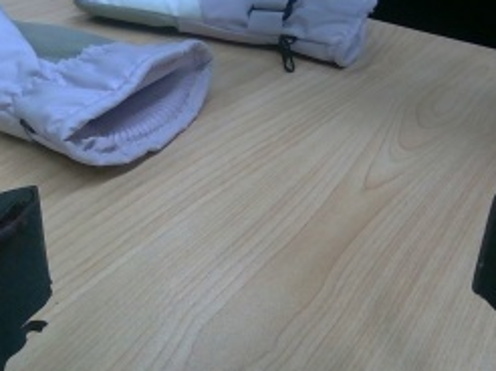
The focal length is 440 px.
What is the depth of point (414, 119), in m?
0.260
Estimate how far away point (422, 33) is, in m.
0.378
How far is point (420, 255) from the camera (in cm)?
17.6
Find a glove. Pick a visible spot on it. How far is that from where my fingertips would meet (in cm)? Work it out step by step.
Where the fingertips would meet: at (257, 218), depth: about 11.4 cm
Glove: at (303, 17), depth: about 31.1 cm
Ahead = object depth - fingertip depth = 31.1 - 11.4 = 19.7 cm
Right of the fingertips: about 5.0 cm
Down from the fingertips: about -13.1 cm
Total distance = sqrt(ahead^2 + right^2 + down^2) = sqrt(19.7^2 + 5.0^2 + (-13.1)^2) = 24.2 cm
